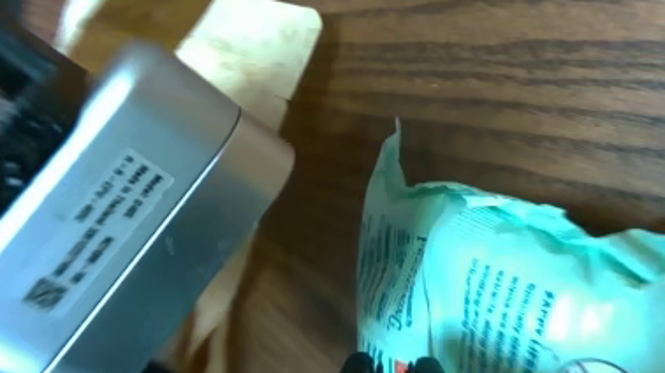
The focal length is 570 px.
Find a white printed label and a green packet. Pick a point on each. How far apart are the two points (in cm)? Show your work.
White printed label: at (120, 201), depth ~ 7.0 cm
Green packet: at (565, 319), depth ~ 9.2 cm
Gap across the image ~ 6.4 cm
Depth gap = 9.2 - 7.0 = 2.2 cm
Total distance = sqrt(gap across the image**2 + depth gap**2) = sqrt(6.4**2 + 2.2**2) = 6.8 cm
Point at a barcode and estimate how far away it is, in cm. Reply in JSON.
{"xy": [46, 292], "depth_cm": 6.9}
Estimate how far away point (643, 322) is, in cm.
9.1
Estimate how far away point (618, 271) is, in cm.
9.4
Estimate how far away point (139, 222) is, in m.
0.072
